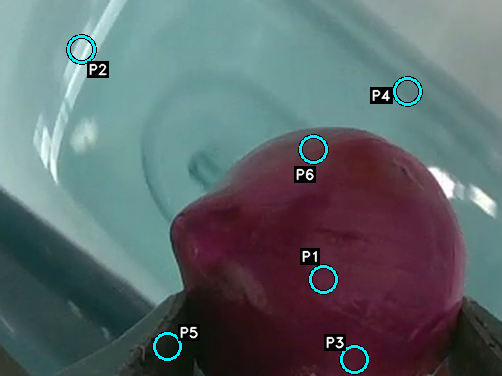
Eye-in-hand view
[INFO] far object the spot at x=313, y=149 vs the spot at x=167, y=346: The spot at x=313, y=149
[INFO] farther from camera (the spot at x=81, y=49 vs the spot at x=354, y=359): The spot at x=81, y=49
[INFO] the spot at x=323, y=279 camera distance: 12.8cm
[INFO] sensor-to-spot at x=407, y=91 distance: 30.3cm
